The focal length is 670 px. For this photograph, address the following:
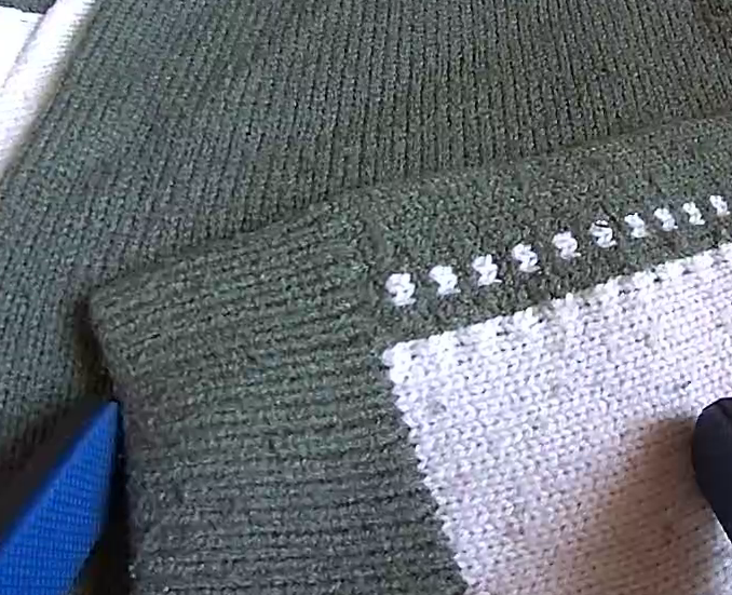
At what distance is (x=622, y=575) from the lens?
0.346 feet

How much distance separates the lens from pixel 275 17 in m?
0.172

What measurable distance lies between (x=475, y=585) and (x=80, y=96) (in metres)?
0.145

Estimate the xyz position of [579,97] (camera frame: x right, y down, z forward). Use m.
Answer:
(0.055, -0.051, 0.161)

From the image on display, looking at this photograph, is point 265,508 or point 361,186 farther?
point 361,186

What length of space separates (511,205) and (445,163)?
2.1 cm

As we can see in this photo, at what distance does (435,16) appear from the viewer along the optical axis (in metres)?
0.173

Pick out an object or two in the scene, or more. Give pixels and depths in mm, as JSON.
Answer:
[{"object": "sweater", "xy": [419, 56], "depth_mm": 166}]

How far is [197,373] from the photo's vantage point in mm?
121

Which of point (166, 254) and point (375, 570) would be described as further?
point (166, 254)

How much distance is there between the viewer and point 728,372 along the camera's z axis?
0.400 ft

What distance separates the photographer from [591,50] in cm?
16.9

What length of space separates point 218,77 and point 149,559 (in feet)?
0.382

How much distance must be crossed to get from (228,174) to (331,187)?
24mm

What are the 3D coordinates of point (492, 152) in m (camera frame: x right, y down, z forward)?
(0.030, -0.034, 0.152)

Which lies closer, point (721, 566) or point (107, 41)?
point (721, 566)

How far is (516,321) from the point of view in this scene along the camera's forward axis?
0.126 metres

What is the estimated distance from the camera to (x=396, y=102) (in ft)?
0.521
